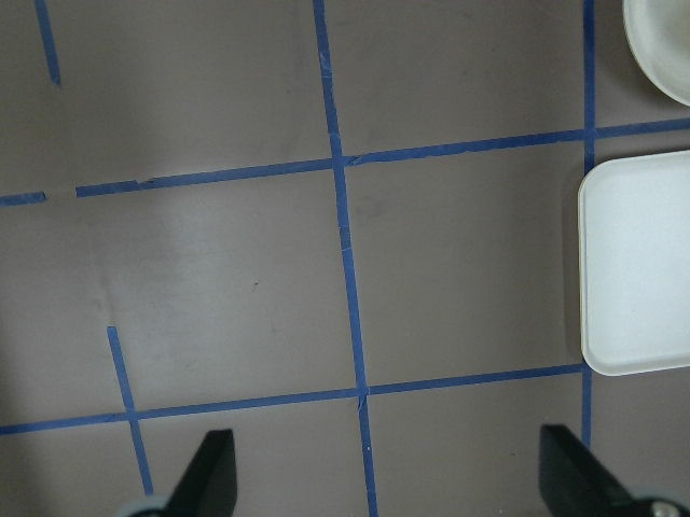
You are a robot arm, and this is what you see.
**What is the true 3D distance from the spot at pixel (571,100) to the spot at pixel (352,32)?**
I get 21.2 cm.

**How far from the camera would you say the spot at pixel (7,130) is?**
Maybe 46.0 cm.

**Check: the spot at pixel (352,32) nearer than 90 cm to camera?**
yes

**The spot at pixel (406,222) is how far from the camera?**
Looks like 48.6 cm.

